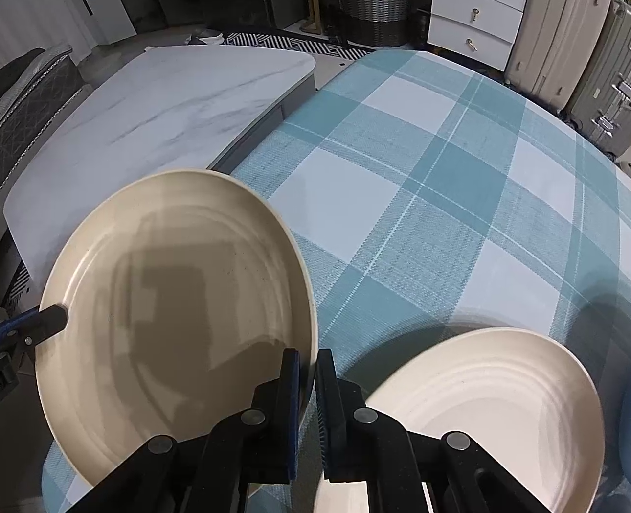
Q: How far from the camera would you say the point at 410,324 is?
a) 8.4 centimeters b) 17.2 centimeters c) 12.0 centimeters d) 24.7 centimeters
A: b
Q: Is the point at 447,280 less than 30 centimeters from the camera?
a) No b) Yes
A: b
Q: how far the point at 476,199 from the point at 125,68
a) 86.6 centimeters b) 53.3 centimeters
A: a
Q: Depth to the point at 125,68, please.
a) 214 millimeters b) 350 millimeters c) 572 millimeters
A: c
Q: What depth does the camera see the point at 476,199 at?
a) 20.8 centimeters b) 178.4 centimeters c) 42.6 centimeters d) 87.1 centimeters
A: a
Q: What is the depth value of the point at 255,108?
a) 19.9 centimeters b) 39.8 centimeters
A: b
